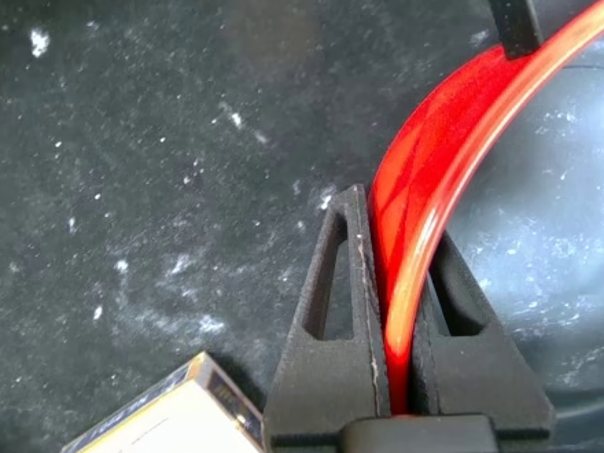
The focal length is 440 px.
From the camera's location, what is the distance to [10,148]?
0.133m

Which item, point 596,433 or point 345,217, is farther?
point 596,433

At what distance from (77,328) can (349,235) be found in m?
0.098

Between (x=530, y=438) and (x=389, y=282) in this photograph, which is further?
(x=389, y=282)

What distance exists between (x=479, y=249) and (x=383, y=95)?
2.24 inches

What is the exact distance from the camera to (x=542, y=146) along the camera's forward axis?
0.128m

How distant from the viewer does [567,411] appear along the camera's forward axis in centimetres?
14.4

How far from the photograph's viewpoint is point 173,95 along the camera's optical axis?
12.9 cm

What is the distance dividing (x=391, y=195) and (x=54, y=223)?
0.333 feet

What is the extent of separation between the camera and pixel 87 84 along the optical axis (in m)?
0.128

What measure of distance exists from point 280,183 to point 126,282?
2.23 inches

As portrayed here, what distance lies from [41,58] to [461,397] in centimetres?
13.5

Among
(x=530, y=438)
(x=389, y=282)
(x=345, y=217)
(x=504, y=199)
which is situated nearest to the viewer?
(x=530, y=438)

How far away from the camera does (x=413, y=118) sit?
0.119m

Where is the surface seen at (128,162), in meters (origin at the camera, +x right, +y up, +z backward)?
(-0.050, 0.019, -0.133)

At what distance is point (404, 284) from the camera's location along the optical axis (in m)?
0.073

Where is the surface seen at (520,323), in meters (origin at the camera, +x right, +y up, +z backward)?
(0.073, -0.032, -0.142)

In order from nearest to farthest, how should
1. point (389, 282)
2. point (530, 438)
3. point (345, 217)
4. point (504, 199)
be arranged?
point (530, 438) → point (389, 282) → point (345, 217) → point (504, 199)

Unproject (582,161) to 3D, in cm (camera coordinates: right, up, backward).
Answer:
(8.7, 2.0, -12.9)

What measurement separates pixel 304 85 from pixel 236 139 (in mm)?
25

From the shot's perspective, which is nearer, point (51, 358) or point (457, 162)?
point (457, 162)

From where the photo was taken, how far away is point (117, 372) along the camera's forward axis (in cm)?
14.9

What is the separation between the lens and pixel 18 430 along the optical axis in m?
0.154
